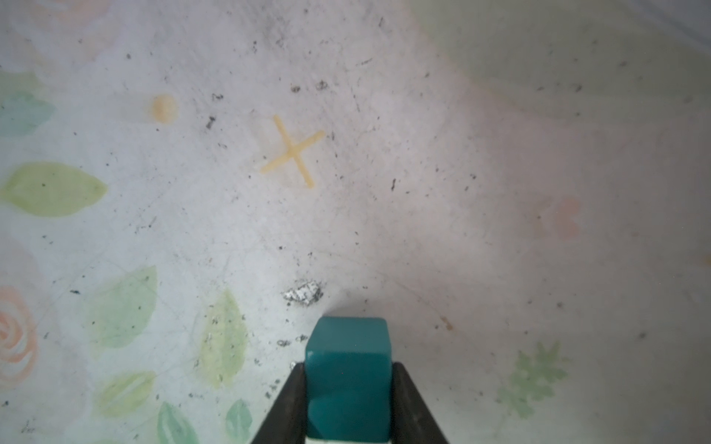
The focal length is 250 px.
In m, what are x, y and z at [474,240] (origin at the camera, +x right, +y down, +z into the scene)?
(0.054, 0.002, 0.107)

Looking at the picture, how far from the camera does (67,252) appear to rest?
12.2cm

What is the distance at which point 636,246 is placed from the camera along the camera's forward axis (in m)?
0.102

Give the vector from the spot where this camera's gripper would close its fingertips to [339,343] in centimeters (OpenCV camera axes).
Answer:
(-0.2, -1.4, -0.5)

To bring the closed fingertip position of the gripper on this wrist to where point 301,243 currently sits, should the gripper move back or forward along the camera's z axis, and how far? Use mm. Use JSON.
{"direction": "forward", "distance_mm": 18}

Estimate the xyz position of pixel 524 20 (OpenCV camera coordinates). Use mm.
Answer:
(71, -81, 100)

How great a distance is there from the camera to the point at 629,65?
0.098 meters

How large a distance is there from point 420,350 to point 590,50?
5.29 inches

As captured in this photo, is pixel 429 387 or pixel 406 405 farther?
pixel 429 387

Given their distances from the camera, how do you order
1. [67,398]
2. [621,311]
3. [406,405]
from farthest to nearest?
[67,398]
[621,311]
[406,405]

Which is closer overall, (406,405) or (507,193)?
(406,405)

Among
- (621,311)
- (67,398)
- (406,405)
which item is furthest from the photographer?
(67,398)

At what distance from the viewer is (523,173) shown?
0.104 meters

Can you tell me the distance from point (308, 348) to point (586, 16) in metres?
0.160

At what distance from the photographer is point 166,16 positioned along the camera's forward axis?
112 mm

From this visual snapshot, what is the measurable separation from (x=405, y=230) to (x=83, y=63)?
166 mm

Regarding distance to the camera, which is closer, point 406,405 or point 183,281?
point 406,405

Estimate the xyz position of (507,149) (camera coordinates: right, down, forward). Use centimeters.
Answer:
(6.6, -3.3, 10.4)

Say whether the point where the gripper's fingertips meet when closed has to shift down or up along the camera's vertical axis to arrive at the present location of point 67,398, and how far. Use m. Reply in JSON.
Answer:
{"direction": "down", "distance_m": 0.028}

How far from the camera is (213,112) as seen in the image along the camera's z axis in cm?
11.3

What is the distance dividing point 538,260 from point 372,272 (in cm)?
7.0

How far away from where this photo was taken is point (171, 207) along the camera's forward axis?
11.7 centimetres

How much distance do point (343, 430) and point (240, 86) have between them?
0.134 meters

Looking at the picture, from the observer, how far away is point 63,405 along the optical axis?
0.128 meters

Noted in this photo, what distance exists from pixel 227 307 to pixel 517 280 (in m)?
0.130

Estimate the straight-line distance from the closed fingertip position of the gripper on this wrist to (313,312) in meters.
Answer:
0.030

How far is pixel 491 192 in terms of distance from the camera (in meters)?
0.105
